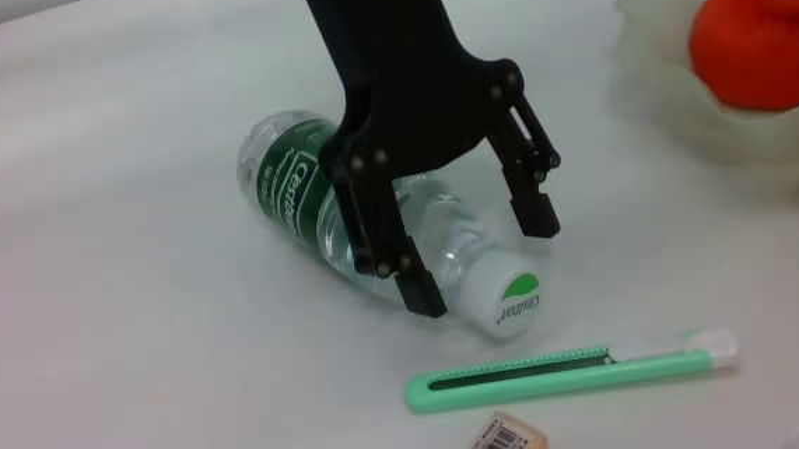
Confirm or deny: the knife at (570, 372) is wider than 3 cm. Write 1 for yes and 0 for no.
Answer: 0
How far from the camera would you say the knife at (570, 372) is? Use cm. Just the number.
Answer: 32.6
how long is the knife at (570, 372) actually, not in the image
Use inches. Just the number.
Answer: 5.1
